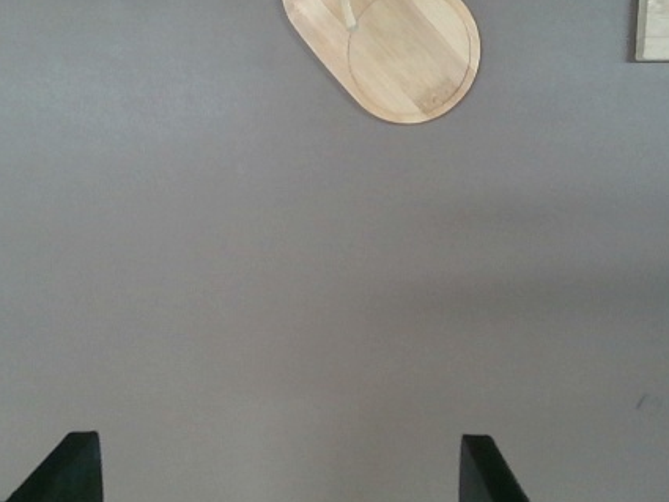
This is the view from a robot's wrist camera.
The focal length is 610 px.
| camera-to-spot at pixel [332, 461] distance | 67.9 cm |
| camera-to-spot at pixel [400, 458] distance | 68.0 cm |
| the spot at pixel [373, 337] range from camera | 65.3 cm |
| 3D dist the spot at pixel [158, 317] to the spot at pixel [151, 65] | 25.9 cm |
| the spot at pixel [373, 337] to the spot at pixel [70, 446] straight line | 52.6 cm |
| 3D dist the spot at pixel [332, 461] to the spot at pixel [400, 458] | 7.5 cm |
| closer one (the spot at pixel [70, 446], the spot at pixel [151, 65]) | the spot at pixel [70, 446] |
| camera depth of the spot at pixel [392, 287] | 64.4 cm |
